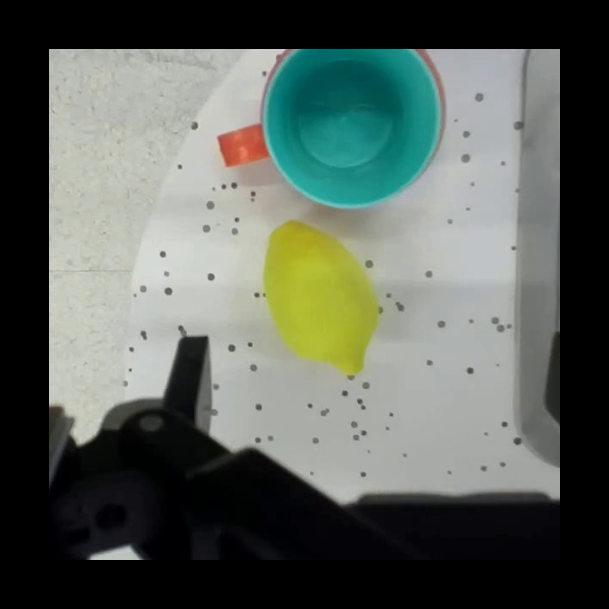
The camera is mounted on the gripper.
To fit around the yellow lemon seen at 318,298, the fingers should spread 45 mm.
